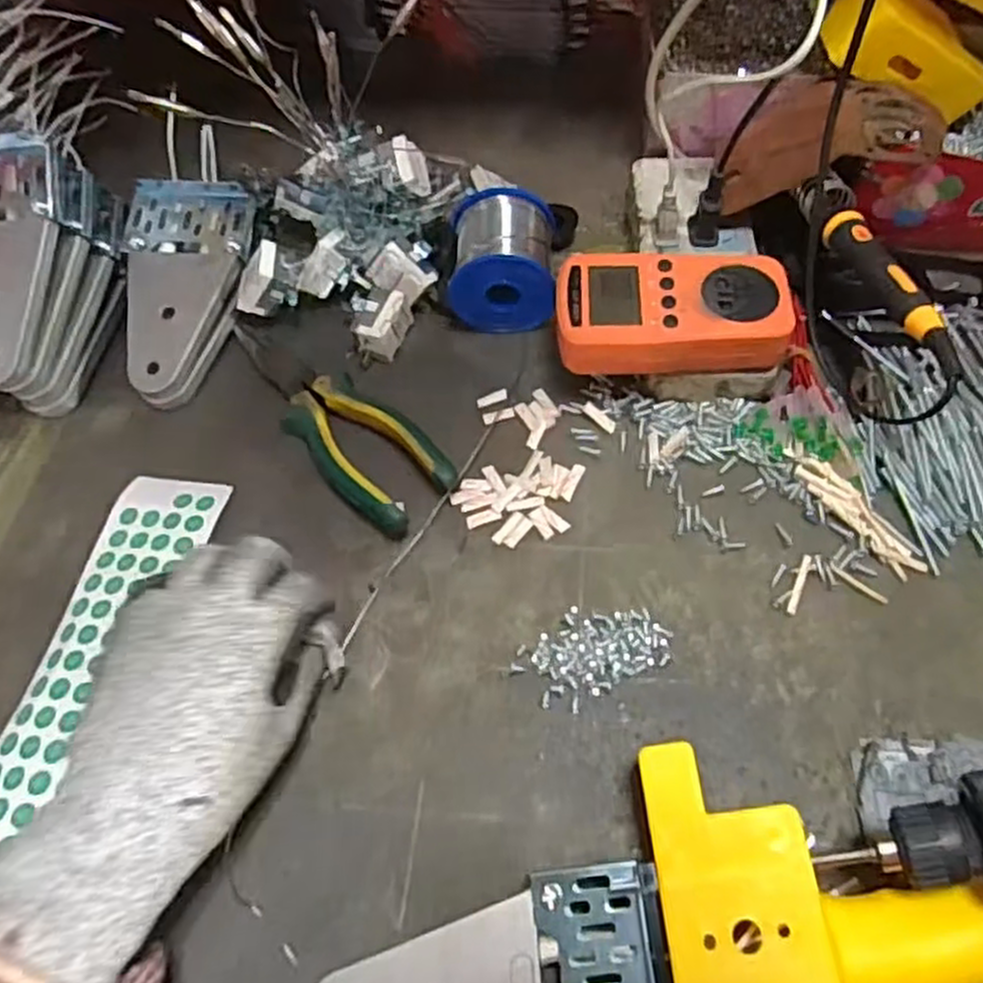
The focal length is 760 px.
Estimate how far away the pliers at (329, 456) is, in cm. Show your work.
Opposite edges: (237, 339), (403, 504)
Real span across the view ≈ 13.7 cm
Apparent span = √((403 − 237)² + (504 − 339)²) = 234 px
Distance from the camera = focal length × real span / apparent span = 760 × 13.7 / 234 = 44.5 cm
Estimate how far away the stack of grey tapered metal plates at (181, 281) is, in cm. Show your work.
Opposite edges: (188, 181), (176, 408)
Real span across the view ≈ 14.2 cm
Apparent span = √((188 − 176)² + (408 − 181)²) = 227 px
Distance from the camera = focal length × real span / apparent span = 760 × 14.2 / 227 = 47.5 cm
